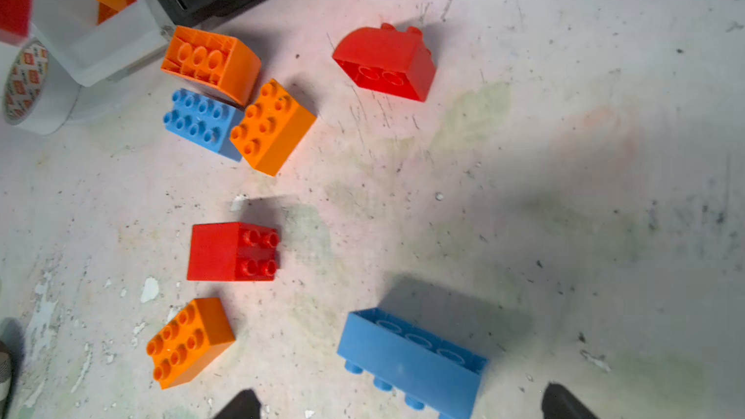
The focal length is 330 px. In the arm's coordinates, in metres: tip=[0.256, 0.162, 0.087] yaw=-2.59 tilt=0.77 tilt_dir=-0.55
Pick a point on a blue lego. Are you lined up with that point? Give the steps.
Blue lego: at (412, 361)
Where the gripper would land, going straight down: (438, 367)
Offset right in the picture ≈ -0.011 m
Offset up in the picture ≈ 0.001 m
Picture right, in the arm's axes = (cos(yaw), sin(yaw)) = (cos(-2.59), sin(-2.59)) = (-0.852, -0.524)
Picture up, in the arm's axes = (-sin(yaw), cos(yaw)) = (0.524, -0.852)
Move = offset right * picture right + offset up * picture up = -0.011 * (-0.852, -0.524) + 0.001 * (0.524, -0.852) = (0.010, 0.005) m
Goal = tip + move = (0.256, 0.162) + (0.010, 0.005) = (0.266, 0.167) m
Distance to move = sqrt(0.010^2 + 0.005^2) = 0.011 m
Lined up (within 0.02 m)? 0.011 < 0.02, so yes
